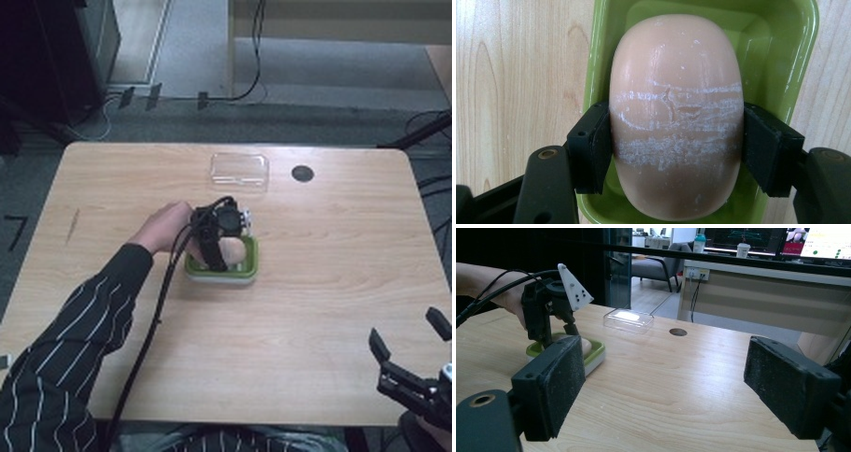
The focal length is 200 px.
<question>From the viewpoint of this shot, is the pale soap bar at pixel (x=675, y=116) under 100 mm away?</question>
<answer>yes</answer>
<question>Range to the green dish at pixel (x=800, y=56)? Roughly is fine.</question>
<answer>That's 81 mm.</answer>
<question>Give me the depth of the point at (x=707, y=91). Roughly is fine.</question>
<answer>Somewhere near 66 mm.</answer>
<question>Distance of the point at (x=511, y=145) from the lens? Roughly is fine.</question>
<answer>I'd say 139 mm.</answer>
<question>Which of the two, the point at (x=796, y=40) or the point at (x=744, y=35), is further from the camera?</question>
<answer>I'd go with the point at (x=744, y=35).</answer>
